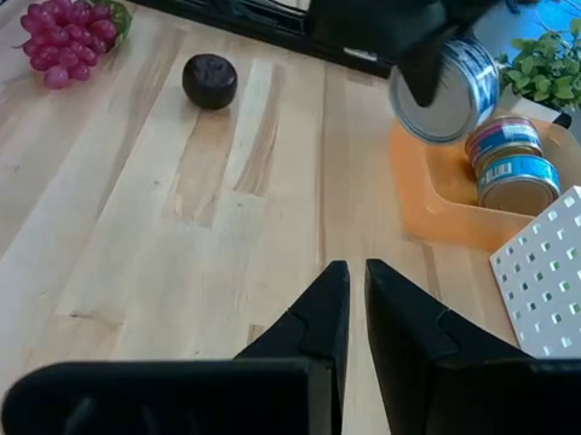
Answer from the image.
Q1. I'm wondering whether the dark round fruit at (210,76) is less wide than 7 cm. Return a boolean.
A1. True

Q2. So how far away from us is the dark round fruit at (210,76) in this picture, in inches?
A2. Somewhere near 15.7 in.

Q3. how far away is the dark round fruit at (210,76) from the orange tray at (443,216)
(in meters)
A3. Estimated: 0.271 m.

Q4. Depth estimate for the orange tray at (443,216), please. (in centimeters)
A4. About 37.6 cm.

